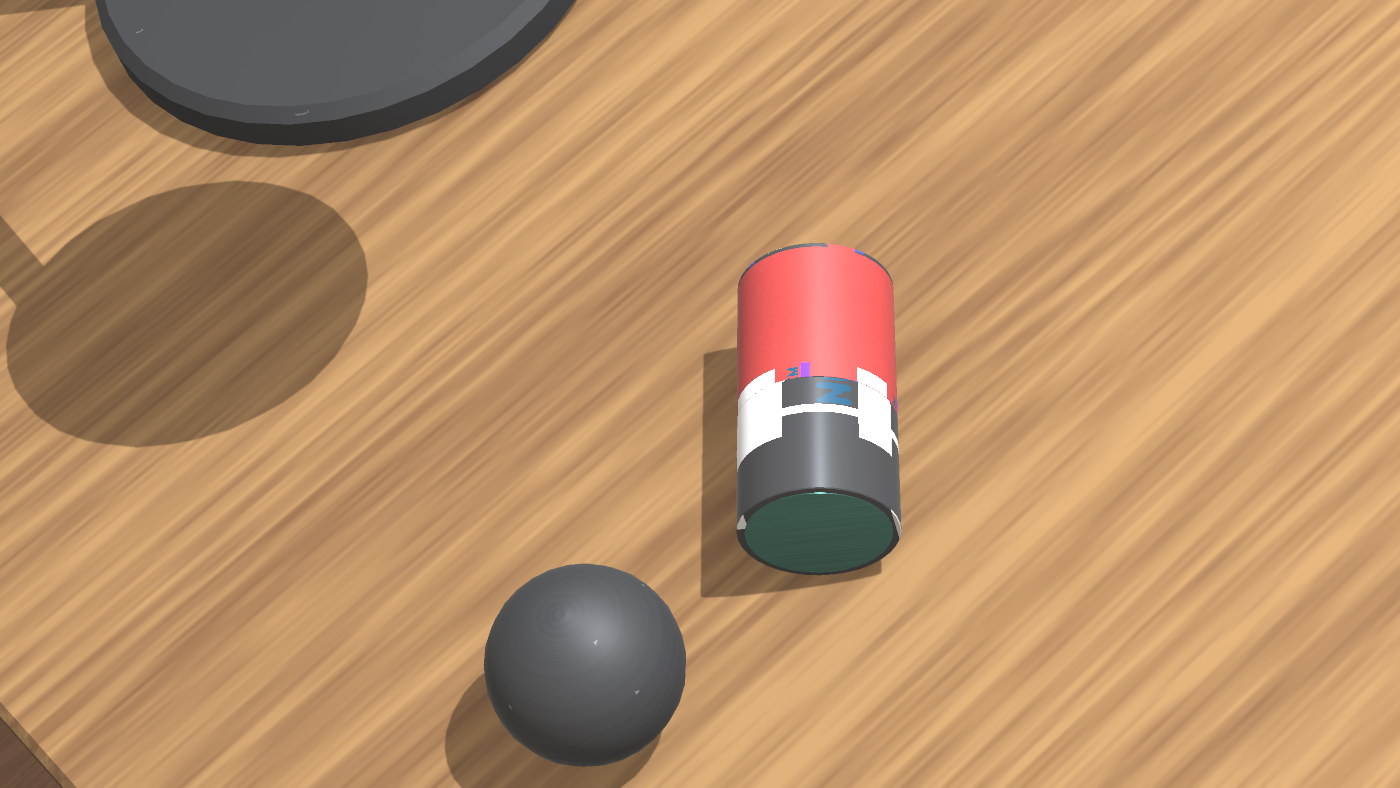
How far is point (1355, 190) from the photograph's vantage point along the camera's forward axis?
2.108 ft

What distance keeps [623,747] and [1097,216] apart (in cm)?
16.3

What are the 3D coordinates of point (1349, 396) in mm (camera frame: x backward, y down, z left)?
(-614, 1, -132)

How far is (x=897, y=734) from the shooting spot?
0.592m

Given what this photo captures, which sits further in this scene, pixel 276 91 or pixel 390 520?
pixel 276 91

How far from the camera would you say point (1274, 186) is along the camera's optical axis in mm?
648

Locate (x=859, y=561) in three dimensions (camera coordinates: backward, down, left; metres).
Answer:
(-0.612, 0.034, -0.032)

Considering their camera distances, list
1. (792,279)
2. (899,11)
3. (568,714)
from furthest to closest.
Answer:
1. (899,11)
2. (792,279)
3. (568,714)

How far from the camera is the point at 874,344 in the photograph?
2.018 feet

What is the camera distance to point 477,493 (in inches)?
25.48

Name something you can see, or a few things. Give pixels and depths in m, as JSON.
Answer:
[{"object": "ball", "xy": [585, 665], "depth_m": 0.573}]

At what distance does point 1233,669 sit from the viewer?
58.5 cm

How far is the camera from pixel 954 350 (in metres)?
0.642

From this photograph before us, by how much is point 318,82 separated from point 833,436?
0.179 m

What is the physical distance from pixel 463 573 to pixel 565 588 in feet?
0.196

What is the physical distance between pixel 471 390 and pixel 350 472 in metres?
0.032

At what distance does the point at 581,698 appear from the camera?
57.4cm

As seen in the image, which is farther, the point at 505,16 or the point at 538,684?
the point at 505,16
